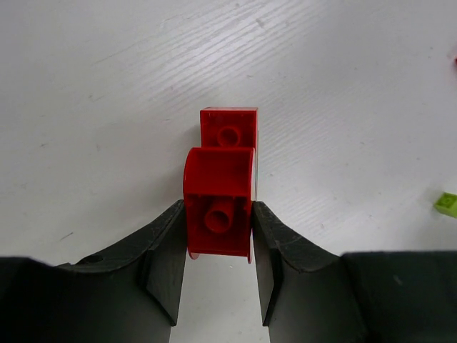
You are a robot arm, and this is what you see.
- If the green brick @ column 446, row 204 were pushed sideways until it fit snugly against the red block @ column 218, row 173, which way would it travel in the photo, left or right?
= left
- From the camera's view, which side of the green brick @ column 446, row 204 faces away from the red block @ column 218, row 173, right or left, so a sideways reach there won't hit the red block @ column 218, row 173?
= right
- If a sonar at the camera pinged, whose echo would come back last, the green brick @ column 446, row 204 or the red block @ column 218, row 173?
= the green brick
